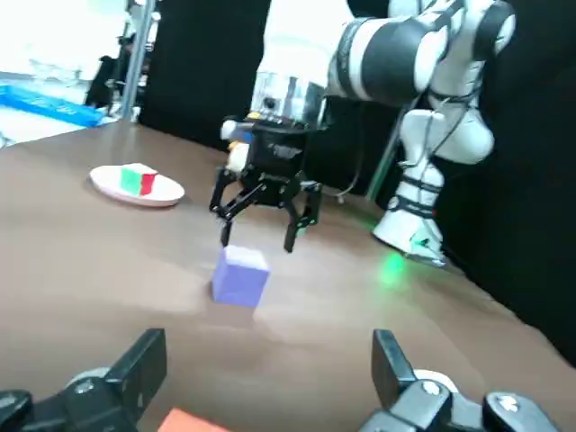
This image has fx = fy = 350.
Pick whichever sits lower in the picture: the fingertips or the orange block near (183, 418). the orange block near (183, 418)
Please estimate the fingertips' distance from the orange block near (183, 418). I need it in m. 0.116 meters
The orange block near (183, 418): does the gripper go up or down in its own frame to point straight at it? down
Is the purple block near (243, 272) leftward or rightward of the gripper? left
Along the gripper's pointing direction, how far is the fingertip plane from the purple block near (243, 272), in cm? 28.9 centimeters
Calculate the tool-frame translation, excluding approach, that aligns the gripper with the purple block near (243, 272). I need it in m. 0.056 meters to the left; 0.053 meters down
